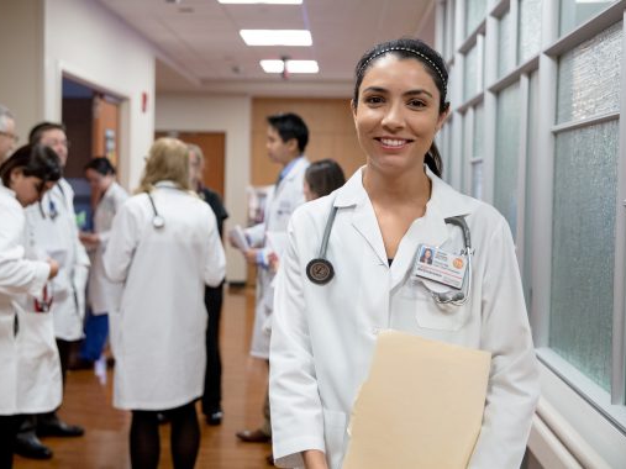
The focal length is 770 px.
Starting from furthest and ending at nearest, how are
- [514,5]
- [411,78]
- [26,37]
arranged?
[26,37], [514,5], [411,78]

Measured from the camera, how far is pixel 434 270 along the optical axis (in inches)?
55.5

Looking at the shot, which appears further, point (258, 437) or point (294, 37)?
point (294, 37)

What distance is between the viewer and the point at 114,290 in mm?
4574

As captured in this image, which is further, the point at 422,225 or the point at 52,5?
the point at 52,5

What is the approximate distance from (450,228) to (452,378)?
0.29m

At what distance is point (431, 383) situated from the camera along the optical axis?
4.49 ft

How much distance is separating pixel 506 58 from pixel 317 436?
2150 millimetres

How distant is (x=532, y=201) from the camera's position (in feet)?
8.26

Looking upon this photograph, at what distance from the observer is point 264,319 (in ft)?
12.8

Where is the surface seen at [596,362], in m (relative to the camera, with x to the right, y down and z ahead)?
(0.73, 0.33, 2.01)

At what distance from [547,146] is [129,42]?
18.1 feet

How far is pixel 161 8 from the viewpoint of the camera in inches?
247

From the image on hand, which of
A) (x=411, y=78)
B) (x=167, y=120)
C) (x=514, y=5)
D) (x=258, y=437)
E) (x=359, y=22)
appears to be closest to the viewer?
(x=411, y=78)

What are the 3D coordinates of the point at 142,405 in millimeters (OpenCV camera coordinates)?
(-695, 698, 3126)

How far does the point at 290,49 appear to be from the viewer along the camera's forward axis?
27.2 feet

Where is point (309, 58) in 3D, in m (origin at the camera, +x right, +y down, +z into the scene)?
(-0.04, -2.03, 8.89)

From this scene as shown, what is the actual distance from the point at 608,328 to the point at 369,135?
878 mm

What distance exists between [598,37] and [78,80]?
4638 mm

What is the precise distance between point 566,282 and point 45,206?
2.58 metres

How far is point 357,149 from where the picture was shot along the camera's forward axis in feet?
38.9

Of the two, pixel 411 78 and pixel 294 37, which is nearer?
pixel 411 78

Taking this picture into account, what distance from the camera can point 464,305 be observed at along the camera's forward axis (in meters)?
1.41
